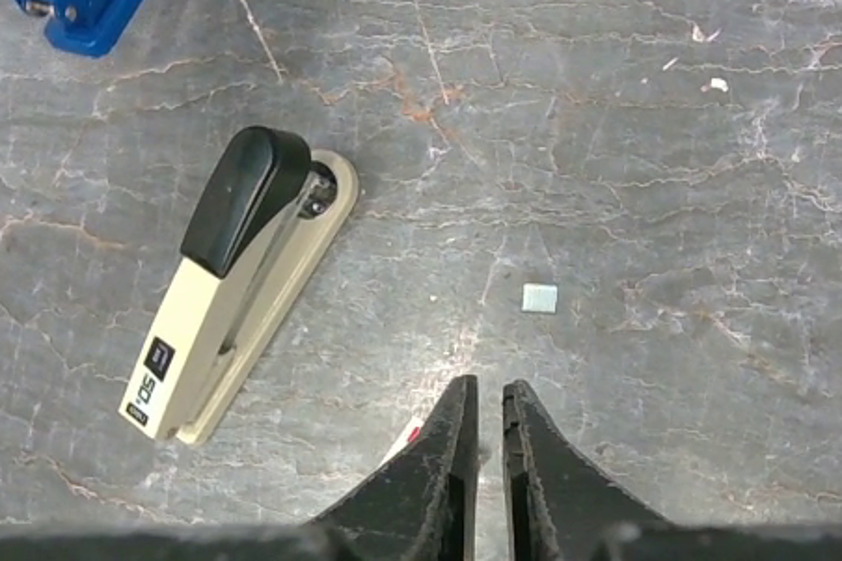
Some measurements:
The stapler at (274, 204) is positioned to the gripper's left.
The image puts the stapler at (274, 204) at a depth of 30.3 cm.
